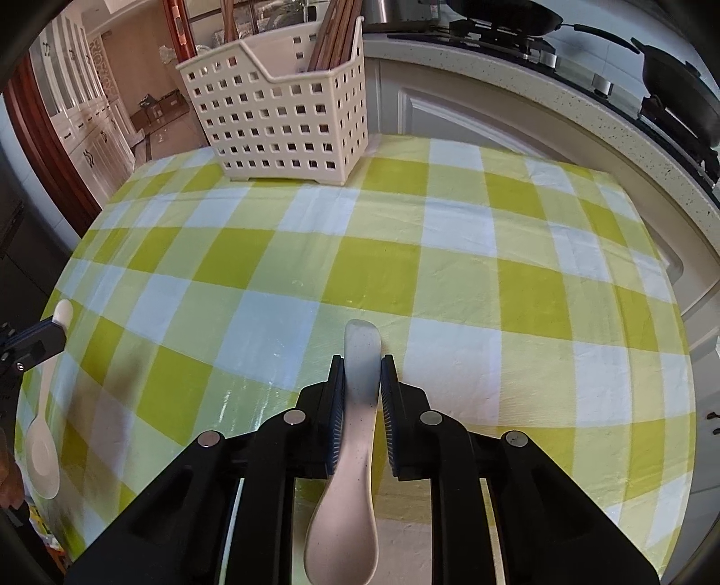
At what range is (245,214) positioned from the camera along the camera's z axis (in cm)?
22.6

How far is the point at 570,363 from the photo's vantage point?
13.6 centimetres

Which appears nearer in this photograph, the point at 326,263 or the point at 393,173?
the point at 326,263

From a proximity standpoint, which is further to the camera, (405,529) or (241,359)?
(241,359)

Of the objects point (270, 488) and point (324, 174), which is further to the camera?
point (324, 174)

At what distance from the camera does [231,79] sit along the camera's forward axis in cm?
15.1

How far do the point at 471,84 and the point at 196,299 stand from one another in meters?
0.48

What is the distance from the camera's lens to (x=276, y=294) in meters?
0.18

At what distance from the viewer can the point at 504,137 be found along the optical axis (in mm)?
362

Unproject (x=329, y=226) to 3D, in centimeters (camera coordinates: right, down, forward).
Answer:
(-2.5, -5.4, 20.7)

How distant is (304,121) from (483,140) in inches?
14.36

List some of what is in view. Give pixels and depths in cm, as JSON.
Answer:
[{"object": "counter", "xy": [450, 252], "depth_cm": 18.6}, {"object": "pale speckled spoon", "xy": [356, 455], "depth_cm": 10.8}]

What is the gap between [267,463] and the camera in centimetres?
5.9

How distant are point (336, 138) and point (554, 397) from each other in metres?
0.23

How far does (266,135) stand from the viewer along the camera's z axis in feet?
0.65

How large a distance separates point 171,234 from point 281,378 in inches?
7.83

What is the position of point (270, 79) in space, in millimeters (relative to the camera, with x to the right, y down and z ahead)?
(-67, -159, 148)

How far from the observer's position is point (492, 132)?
1.234ft
